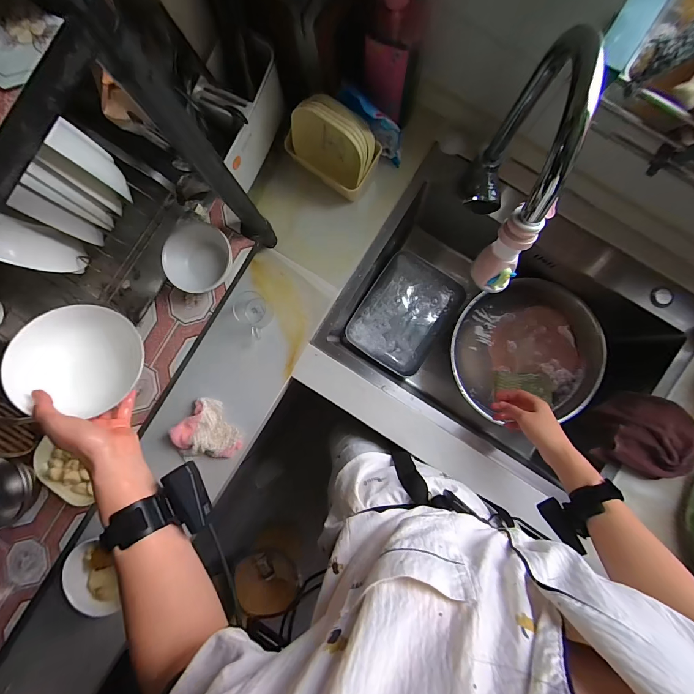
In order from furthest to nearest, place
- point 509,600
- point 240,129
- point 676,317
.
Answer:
point 676,317
point 240,129
point 509,600

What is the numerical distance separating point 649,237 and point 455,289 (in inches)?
17.22

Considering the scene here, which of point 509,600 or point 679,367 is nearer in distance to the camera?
point 509,600

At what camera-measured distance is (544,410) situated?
1.765ft

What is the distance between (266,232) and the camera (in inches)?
23.16

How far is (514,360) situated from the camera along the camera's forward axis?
0.768m

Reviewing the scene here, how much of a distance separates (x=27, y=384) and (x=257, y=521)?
1145 mm

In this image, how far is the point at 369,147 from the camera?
0.543 m

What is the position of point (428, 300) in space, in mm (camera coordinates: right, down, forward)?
(200, -114, 840)

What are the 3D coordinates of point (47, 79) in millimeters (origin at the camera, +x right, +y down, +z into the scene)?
(-182, -162, 207)

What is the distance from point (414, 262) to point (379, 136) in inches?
11.70

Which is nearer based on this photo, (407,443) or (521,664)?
(521,664)

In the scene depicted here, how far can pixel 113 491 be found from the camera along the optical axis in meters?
0.347

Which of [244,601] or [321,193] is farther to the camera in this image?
[244,601]

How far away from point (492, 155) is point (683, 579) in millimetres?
588

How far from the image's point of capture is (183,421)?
2.064ft

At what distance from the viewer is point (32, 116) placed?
21.0 centimetres

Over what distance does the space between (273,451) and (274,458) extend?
0.090 feet

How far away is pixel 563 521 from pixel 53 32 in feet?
2.265

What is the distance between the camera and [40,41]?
198 millimetres

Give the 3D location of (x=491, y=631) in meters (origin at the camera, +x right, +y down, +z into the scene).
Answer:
(0.089, 0.176, 0.211)

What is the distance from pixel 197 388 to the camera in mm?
652

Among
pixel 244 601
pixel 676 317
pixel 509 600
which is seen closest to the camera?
pixel 509 600
